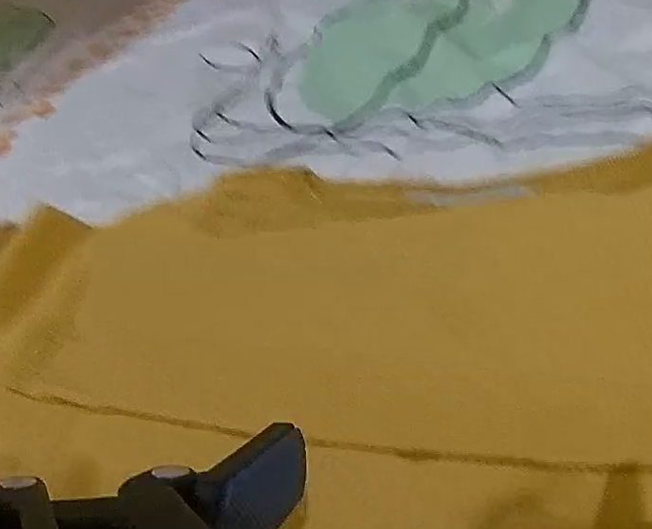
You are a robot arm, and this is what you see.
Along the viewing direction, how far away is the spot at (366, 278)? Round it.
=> 10 in.
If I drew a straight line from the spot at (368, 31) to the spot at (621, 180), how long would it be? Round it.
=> 12 in.
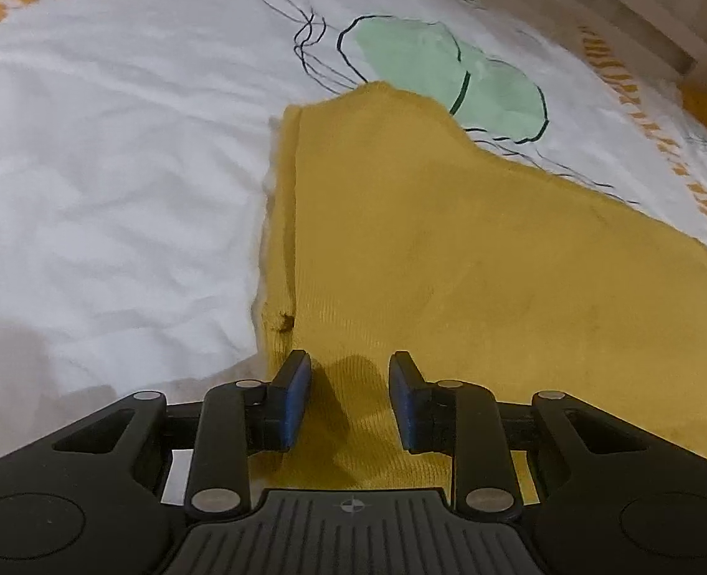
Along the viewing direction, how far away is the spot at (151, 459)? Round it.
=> 3 in.
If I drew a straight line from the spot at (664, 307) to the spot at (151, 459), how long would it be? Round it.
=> 12 in.
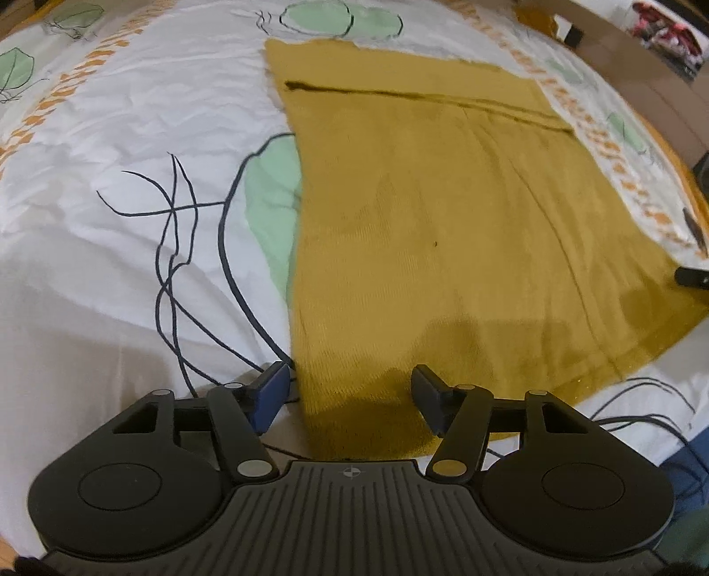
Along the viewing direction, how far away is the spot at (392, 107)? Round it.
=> 11 in.
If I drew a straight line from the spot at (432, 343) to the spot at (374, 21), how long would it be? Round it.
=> 24 in.
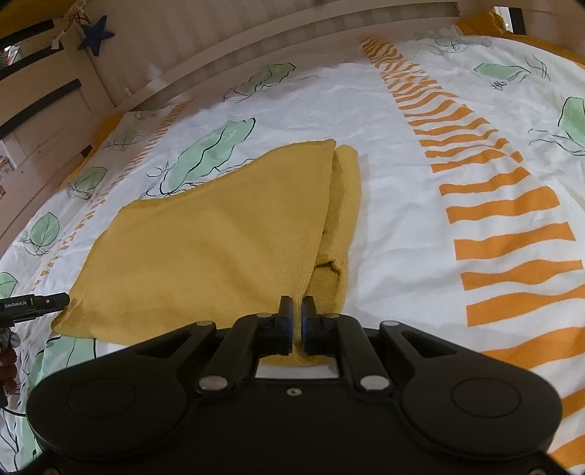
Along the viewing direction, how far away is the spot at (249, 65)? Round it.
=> 40 in.
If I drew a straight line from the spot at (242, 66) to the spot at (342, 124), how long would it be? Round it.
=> 37 in.
